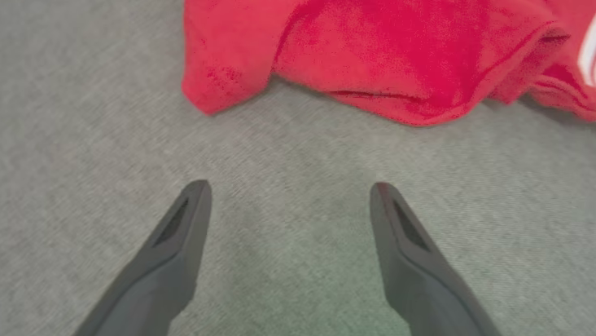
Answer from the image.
**quick q: the surface at column 9, row 145 farther from cam than the surface at column 523, row 86?
(1) Yes
(2) No**
(2) No

**Less than 100 millimetres between the lens and the surface at column 198, row 35?
(1) No
(2) Yes**
(1) No

**What's the depth of the surface at column 316, row 92 in this frame?
(1) 124 millimetres
(2) 179 millimetres**
(2) 179 millimetres

**What distance separates the surface at column 141, row 22 from the camera?
(1) 1522 millimetres
(2) 355 millimetres
(3) 171 millimetres
(4) 735 millimetres**
(3) 171 millimetres

**Report the depth value at the surface at column 291, row 273.
(1) 315 millimetres
(2) 78 millimetres
(3) 156 millimetres**
(3) 156 millimetres

